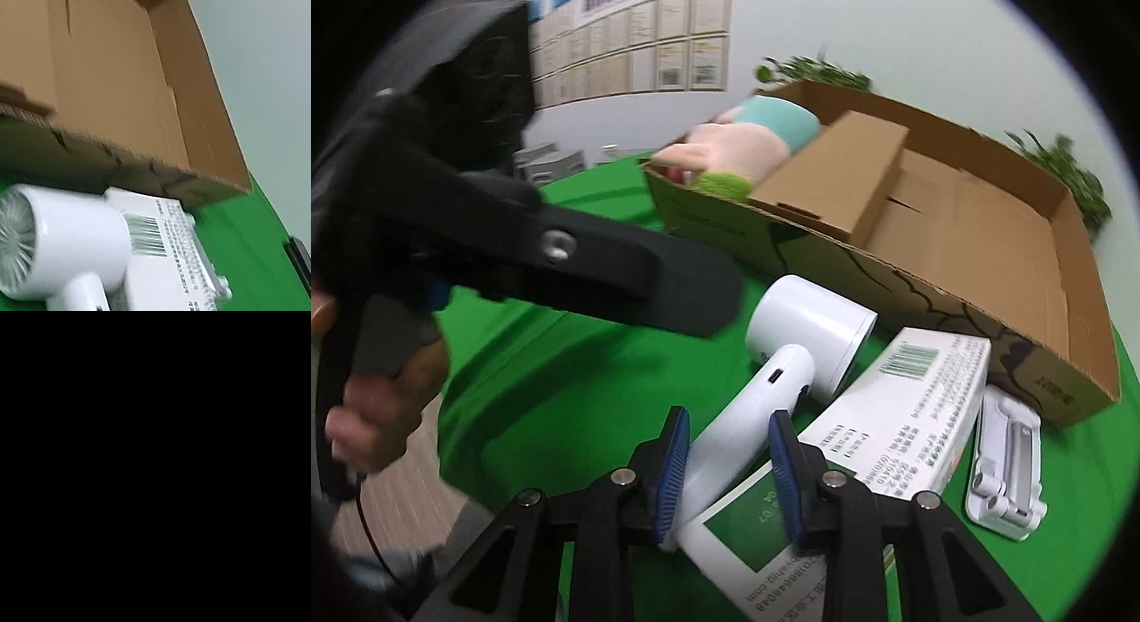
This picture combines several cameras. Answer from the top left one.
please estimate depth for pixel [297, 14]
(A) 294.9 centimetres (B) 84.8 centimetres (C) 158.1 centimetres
B
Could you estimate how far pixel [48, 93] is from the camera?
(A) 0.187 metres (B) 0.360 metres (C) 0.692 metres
A
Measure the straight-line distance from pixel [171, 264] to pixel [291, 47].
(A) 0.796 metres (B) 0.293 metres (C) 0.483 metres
A
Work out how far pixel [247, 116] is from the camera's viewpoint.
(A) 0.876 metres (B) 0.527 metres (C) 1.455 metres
A
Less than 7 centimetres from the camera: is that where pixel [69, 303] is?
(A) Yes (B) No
B
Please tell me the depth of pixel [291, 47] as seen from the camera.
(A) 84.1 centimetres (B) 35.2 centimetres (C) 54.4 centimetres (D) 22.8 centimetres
A
